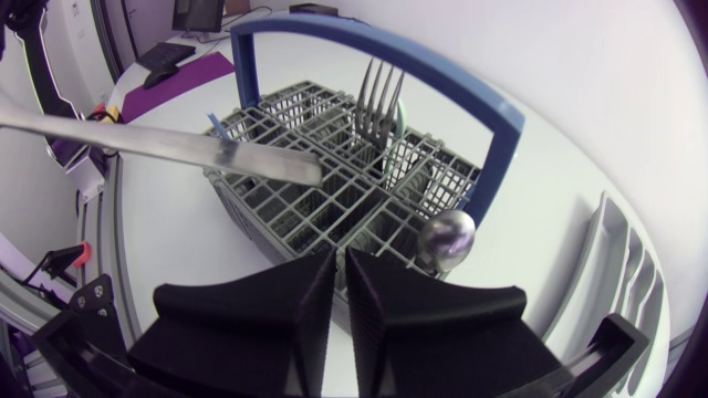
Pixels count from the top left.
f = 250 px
Estimate the distance from the camera to the surface at column 320, row 143. In centimetres, please.
=> 19.3 cm
The surface at column 513, row 43 is how far from the camera? In centimetres, please.
=> 46.7 cm
How far is the surface at column 173, row 185 from where the picture was taken? In centimetres, please.
=> 31.5 cm
